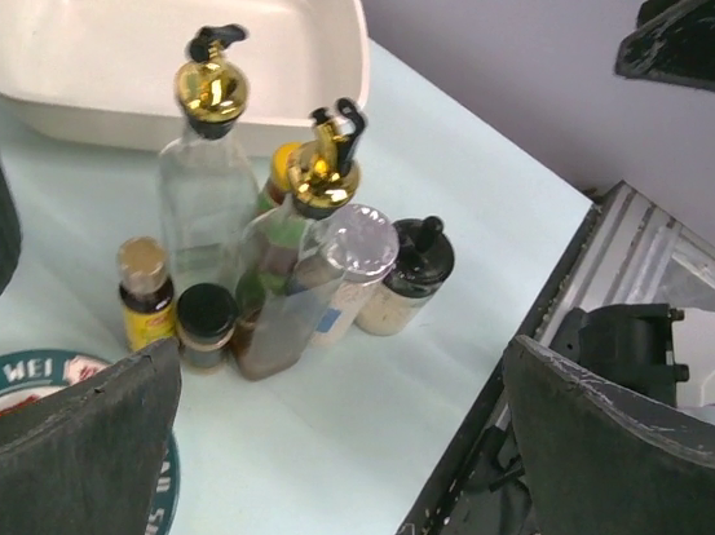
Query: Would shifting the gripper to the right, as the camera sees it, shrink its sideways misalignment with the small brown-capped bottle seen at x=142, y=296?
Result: No
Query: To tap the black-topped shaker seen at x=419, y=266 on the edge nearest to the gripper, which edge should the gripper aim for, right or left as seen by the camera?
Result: Left
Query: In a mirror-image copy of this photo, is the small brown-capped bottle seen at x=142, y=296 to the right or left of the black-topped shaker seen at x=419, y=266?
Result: Right
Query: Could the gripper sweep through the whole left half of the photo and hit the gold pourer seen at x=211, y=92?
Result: Yes
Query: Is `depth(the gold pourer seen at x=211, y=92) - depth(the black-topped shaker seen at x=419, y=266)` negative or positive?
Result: Negative
